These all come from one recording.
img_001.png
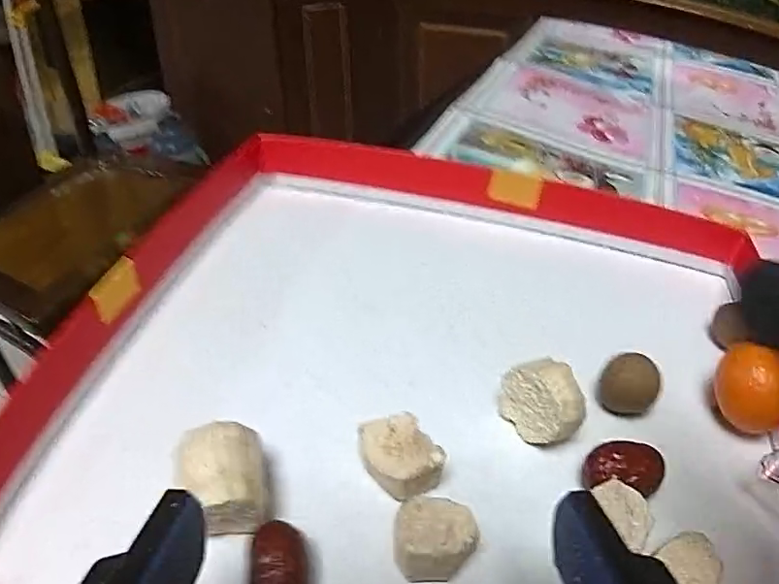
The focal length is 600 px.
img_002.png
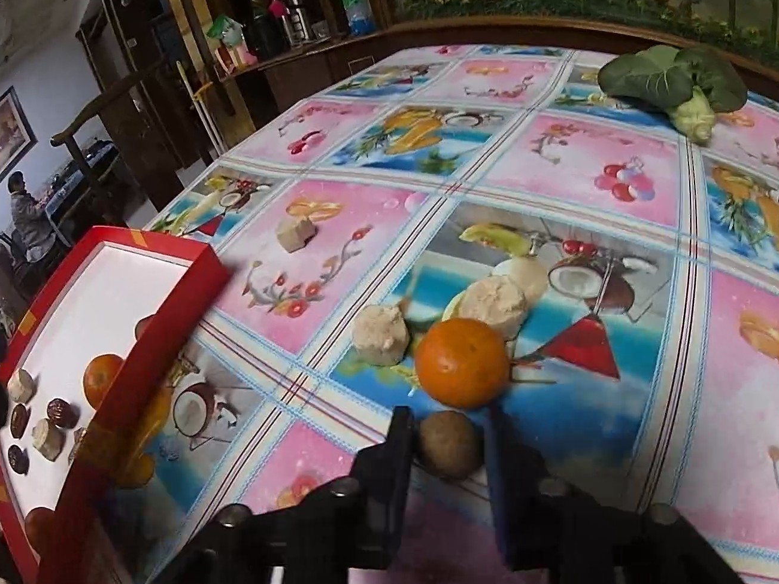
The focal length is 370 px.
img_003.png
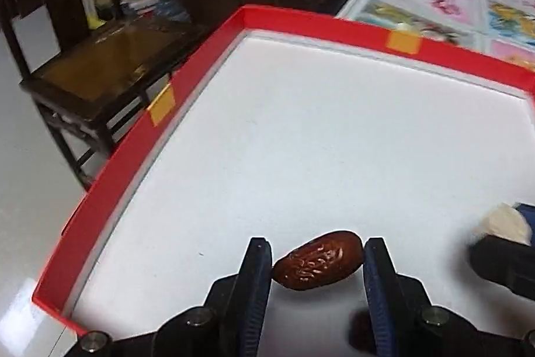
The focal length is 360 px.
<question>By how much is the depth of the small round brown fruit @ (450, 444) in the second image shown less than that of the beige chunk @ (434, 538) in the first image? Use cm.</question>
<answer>3.7cm.</answer>
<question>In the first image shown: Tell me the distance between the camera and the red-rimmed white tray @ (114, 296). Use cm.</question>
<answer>20.1cm.</answer>
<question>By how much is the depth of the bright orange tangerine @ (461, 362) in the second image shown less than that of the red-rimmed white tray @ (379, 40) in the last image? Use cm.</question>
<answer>15.6cm.</answer>
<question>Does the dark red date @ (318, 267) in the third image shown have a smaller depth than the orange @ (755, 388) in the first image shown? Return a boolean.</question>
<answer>True</answer>
